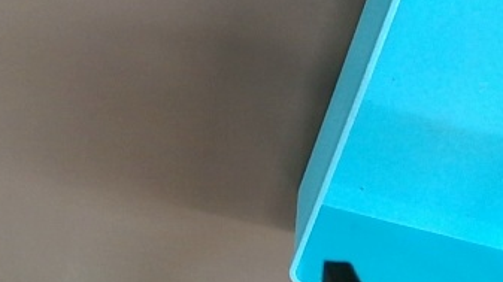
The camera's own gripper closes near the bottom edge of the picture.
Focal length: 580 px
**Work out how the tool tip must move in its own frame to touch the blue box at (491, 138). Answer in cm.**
right: 26.4, down: 3.9, forward: 31.7

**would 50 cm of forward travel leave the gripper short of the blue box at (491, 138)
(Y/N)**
N

